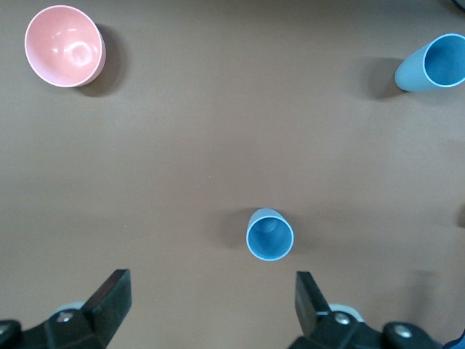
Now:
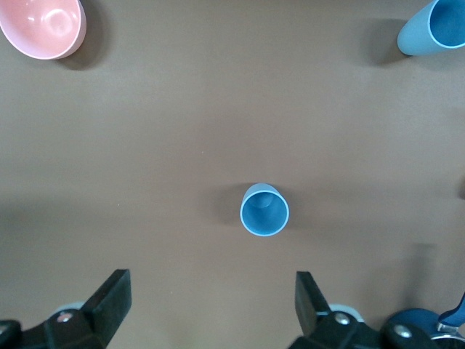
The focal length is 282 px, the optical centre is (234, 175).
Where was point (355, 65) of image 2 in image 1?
[356, 99]
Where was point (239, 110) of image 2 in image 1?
[246, 137]
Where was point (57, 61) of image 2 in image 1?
[75, 88]
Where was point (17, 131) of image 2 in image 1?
[31, 152]
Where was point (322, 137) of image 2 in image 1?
[325, 165]
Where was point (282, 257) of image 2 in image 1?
[286, 281]
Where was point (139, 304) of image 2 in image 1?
[140, 327]
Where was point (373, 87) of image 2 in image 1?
[373, 119]
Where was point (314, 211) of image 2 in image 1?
[317, 236]
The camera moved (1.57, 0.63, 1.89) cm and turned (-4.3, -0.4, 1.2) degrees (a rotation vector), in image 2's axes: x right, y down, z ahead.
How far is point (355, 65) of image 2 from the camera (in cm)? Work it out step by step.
Match in image 1: (356, 99)
Lens distortion: small
Corrected for the turn = (356, 99) rotated by (4.3, 0.4, -1.2) degrees = (359, 73)
Shift in y = 73 - 65 = 8 px, too small to triangulate
Depth ≈ 50.0 cm
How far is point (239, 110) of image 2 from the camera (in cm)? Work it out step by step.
Match in image 1: (246, 137)
Lens distortion: small
Corrected for the turn = (246, 137) rotated by (4.3, 0.4, -1.2) degrees = (247, 115)
Shift in x = 247 - 239 = 8 px, too small to triangulate
Depth ≈ 52.1 cm
